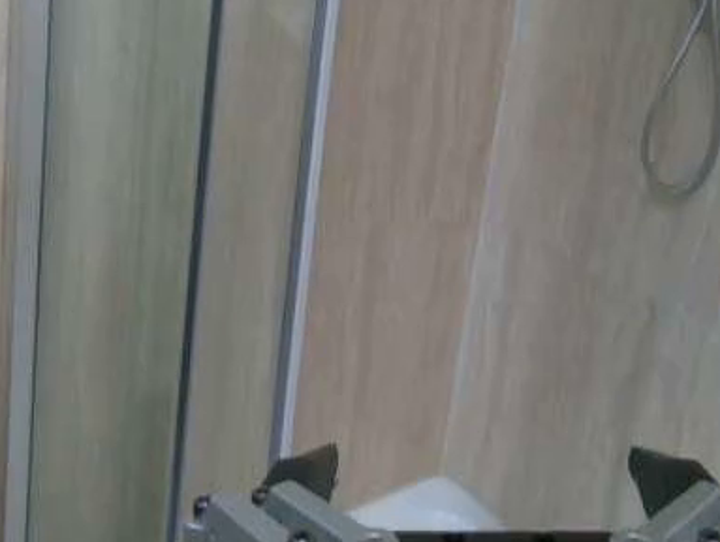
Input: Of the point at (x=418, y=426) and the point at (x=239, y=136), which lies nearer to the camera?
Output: point at (x=239, y=136)
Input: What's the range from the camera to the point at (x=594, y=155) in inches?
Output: 43.0
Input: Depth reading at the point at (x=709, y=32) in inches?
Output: 36.8
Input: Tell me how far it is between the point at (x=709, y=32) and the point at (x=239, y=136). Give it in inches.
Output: 33.4
